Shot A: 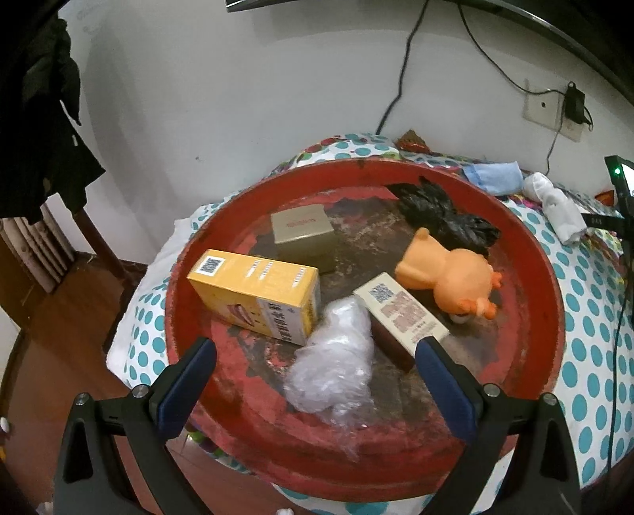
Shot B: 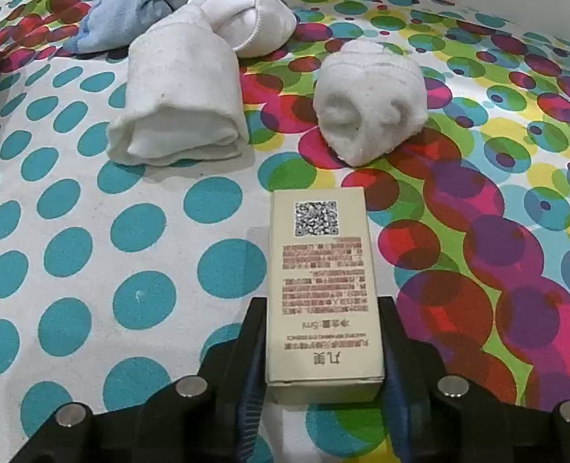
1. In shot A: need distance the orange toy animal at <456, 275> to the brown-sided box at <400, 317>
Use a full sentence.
The distance separating the orange toy animal at <456, 275> and the brown-sided box at <400, 317> is roughly 49 mm.
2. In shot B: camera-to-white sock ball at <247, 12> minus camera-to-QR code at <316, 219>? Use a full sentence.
Taking the QR code at <316, 219> as the reference, the white sock ball at <247, 12> is farther away by 80 mm.
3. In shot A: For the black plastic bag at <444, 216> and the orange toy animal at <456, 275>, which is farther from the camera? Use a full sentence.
Between the black plastic bag at <444, 216> and the orange toy animal at <456, 275>, the object deeper in the scene is the black plastic bag.
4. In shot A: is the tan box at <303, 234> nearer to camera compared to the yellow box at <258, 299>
no
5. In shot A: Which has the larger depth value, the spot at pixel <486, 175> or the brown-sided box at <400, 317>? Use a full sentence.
Looking at the spot at pixel <486, 175> and the brown-sided box at <400, 317>, the one further back is the spot at pixel <486, 175>.
